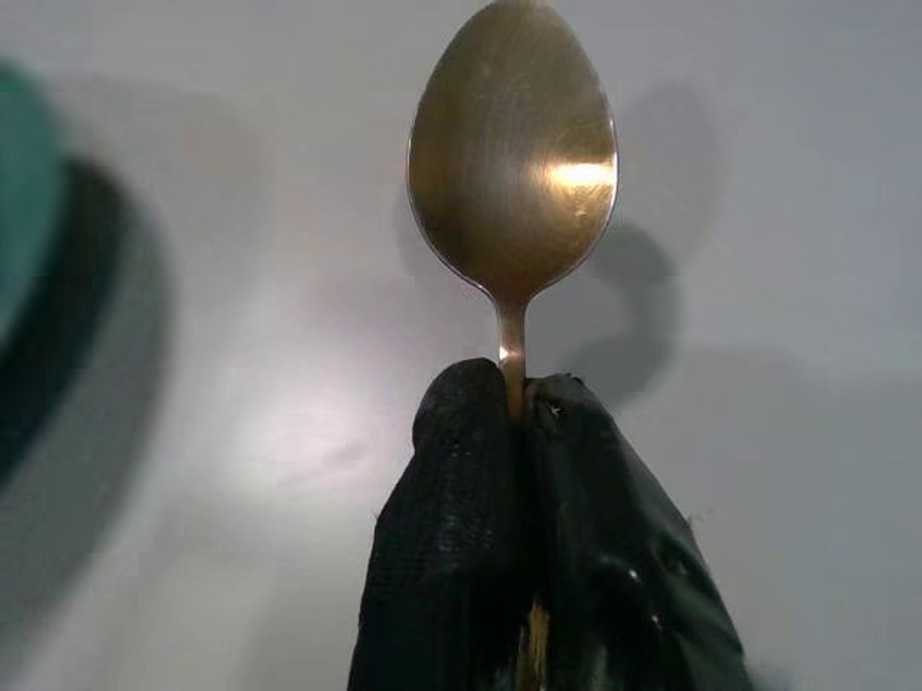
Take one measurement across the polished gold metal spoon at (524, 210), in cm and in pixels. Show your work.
Real span ≈ 4.1 cm
Opposite edges: (408, 159), (596, 242)
Span in the image = sqrt((596 - 408)^2 + (242 - 159)^2) = 206 px
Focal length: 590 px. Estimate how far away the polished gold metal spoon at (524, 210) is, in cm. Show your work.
Depth = focal length * real span / span in the image = 590 * 4.1 / 206 = 11.7 cm
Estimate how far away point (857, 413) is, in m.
0.133
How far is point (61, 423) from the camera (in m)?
0.158
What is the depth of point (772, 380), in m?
0.138
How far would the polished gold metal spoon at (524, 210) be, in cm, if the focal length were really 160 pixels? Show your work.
Depth = focal length * real span / span in the image = 160 * 4.1 / 206 = 3.2 cm
